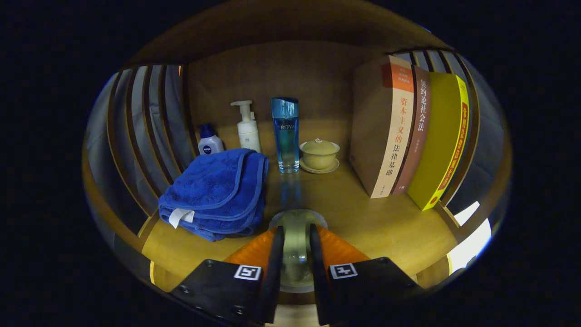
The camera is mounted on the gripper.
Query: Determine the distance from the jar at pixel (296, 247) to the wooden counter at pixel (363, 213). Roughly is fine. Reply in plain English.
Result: Approximately 0.15 m.
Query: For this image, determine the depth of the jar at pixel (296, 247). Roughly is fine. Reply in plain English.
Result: 0.11 m, roughly.
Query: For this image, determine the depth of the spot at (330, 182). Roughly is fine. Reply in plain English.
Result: The camera is 0.30 m from the spot at (330, 182).
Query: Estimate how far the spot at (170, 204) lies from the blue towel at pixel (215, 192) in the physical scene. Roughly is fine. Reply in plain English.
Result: approx 0.09 m
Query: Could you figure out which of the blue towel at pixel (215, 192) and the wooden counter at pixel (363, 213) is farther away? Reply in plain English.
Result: Looks like the wooden counter.
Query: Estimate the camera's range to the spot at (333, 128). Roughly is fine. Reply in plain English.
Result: 0.34 m, roughly.
